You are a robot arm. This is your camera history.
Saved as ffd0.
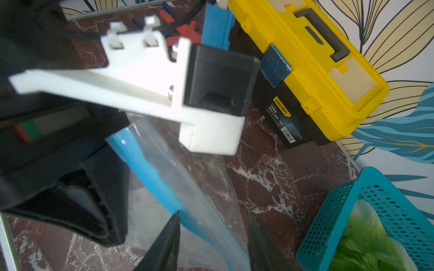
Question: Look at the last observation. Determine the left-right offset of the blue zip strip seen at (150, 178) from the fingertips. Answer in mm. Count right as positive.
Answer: -34

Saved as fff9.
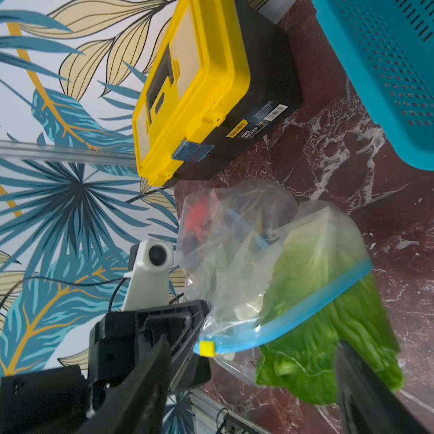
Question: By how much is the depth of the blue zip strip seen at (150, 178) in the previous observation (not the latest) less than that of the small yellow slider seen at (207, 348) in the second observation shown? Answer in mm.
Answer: 97

